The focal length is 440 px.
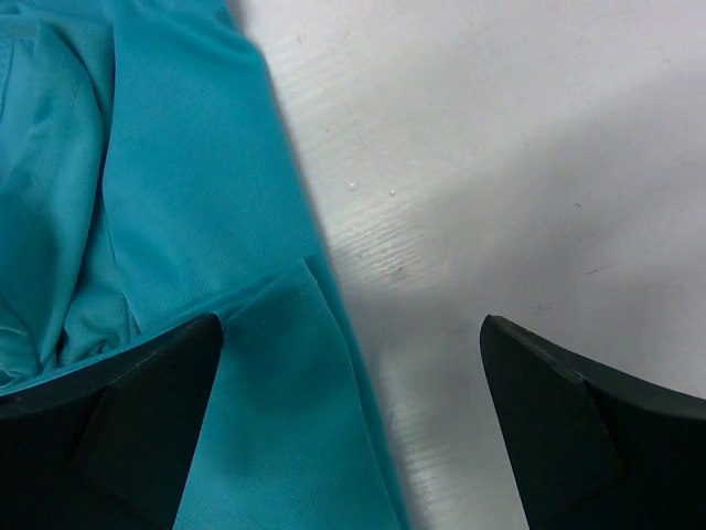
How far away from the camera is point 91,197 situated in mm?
171

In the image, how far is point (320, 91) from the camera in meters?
0.169

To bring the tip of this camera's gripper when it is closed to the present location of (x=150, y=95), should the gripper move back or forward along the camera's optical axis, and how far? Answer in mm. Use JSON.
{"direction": "forward", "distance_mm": 21}

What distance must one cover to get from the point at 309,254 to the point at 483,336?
0.068 metres

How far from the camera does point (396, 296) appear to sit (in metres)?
0.165

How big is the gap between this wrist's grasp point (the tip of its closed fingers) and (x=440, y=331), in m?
0.039

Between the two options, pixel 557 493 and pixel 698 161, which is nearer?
pixel 557 493

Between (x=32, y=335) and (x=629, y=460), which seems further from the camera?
(x=32, y=335)

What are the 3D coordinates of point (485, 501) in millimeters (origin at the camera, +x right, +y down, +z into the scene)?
(50, 89, 160)

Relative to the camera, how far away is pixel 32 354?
0.555ft

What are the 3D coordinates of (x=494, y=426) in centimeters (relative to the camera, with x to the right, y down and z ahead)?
(5.3, 6.0, 15.9)

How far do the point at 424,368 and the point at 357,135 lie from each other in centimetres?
9.2

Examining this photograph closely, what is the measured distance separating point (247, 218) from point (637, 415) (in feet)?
0.445

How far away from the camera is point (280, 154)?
16.5 centimetres

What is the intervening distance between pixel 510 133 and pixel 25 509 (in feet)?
0.533

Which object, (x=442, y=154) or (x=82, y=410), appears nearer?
(x=82, y=410)

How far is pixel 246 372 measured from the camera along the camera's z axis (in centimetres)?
16.0

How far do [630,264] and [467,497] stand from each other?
4.05 inches

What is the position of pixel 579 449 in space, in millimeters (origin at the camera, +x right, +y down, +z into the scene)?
(44, 36, 82)

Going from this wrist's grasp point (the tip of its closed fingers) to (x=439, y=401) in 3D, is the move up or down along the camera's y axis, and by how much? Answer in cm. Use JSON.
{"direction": "down", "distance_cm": 3.3}

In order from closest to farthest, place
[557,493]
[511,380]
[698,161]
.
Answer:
[557,493] → [511,380] → [698,161]

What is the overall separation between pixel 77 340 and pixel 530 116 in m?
0.191

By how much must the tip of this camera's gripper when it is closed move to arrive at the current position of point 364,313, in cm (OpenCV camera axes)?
(0.8, 0.0, 1.9)

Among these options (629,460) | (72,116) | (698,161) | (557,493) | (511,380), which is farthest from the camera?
(72,116)

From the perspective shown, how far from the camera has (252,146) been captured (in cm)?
16.6

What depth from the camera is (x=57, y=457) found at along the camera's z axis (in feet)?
0.228

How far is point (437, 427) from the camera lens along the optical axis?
0.536ft
